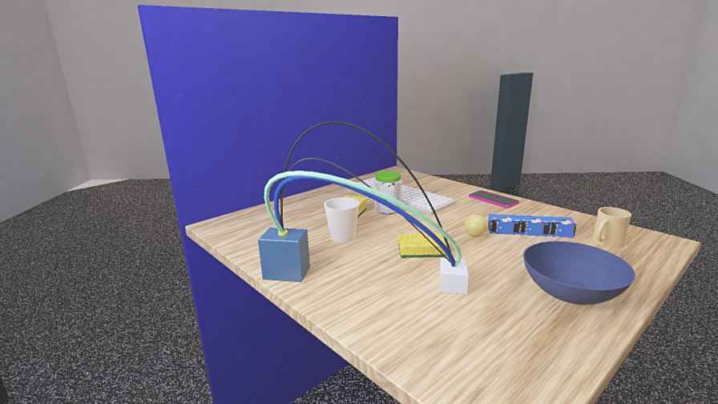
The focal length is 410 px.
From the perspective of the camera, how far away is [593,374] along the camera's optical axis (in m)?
0.607

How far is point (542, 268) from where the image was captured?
0.858 meters

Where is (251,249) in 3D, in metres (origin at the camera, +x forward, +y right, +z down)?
(1.014, -0.265, 0.117)

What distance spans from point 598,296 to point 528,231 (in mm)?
352

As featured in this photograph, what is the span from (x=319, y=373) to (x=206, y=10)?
4.531 feet

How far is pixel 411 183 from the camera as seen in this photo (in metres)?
1.476

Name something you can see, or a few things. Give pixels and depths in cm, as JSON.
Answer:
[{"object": "cup", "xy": [342, 218], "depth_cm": 100.4}, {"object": "jar", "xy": [389, 187], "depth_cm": 117.5}, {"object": "ball", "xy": [475, 225], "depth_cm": 102.2}, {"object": "sponge", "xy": [419, 246], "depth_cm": 94.6}]

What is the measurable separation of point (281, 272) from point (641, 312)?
0.685 metres

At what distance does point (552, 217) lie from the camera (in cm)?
106.7

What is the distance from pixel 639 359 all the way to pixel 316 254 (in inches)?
65.50

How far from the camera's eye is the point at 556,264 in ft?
2.850

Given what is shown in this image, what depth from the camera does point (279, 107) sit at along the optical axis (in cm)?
127.1

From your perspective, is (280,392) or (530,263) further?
(280,392)

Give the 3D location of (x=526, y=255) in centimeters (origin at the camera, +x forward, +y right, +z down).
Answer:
(84.0, 34.2, 10.9)

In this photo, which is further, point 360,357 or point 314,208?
point 314,208

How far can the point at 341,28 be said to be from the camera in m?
1.357

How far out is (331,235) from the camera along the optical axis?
3.432ft

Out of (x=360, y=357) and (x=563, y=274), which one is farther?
(x=563, y=274)
